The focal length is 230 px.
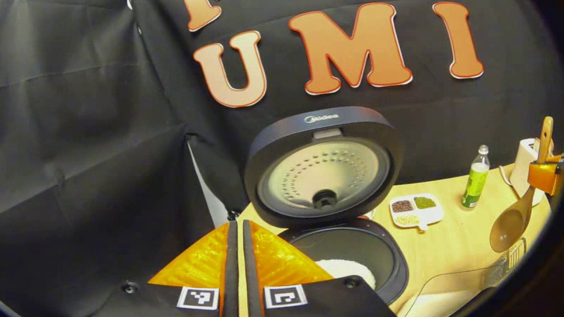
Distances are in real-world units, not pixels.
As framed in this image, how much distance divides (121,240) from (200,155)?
2.034ft

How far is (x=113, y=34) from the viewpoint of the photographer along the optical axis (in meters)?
0.617

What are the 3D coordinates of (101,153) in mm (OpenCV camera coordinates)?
(-608, 4, 583)

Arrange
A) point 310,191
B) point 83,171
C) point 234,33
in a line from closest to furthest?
point 310,191
point 83,171
point 234,33

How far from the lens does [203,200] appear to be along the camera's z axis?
1196 millimetres

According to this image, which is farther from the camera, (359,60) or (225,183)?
(225,183)

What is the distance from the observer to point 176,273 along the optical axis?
81 mm

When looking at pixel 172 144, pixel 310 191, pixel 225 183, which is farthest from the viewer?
pixel 225 183

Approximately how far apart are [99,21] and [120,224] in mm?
984

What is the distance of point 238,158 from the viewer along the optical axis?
1081 millimetres

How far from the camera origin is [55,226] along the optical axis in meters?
0.376

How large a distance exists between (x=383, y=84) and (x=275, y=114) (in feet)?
1.353

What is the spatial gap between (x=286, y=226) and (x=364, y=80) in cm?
53.8

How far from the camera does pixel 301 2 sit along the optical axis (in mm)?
570

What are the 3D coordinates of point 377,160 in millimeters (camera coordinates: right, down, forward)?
(136, 8, 297)

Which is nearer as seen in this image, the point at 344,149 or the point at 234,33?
the point at 344,149

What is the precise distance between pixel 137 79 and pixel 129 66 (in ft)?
0.256

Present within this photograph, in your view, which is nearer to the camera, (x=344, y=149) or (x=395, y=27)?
(x=344, y=149)

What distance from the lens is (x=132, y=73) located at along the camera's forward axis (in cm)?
73.3

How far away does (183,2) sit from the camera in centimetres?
68.1

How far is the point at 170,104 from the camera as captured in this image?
945 mm

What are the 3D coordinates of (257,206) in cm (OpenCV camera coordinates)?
(-3.6, 8.7, 34.6)
